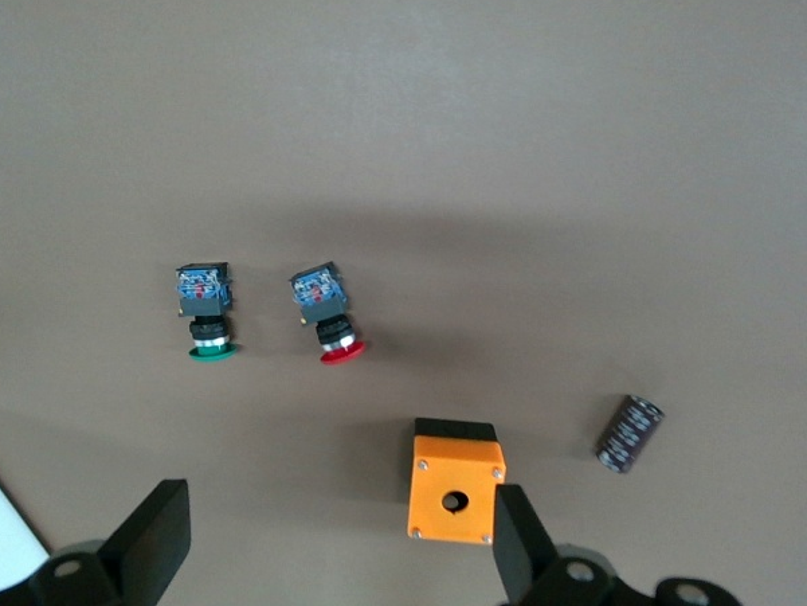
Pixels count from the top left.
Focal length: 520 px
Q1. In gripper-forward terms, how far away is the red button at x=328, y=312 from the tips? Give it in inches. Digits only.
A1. 9.9

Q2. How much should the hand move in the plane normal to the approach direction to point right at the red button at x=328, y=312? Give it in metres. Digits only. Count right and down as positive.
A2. -0.028, -0.027

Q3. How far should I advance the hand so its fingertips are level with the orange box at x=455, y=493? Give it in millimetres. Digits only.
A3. 251

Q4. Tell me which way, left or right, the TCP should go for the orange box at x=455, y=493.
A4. right

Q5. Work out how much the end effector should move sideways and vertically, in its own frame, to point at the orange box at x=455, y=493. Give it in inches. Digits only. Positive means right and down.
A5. 3.0, 4.9

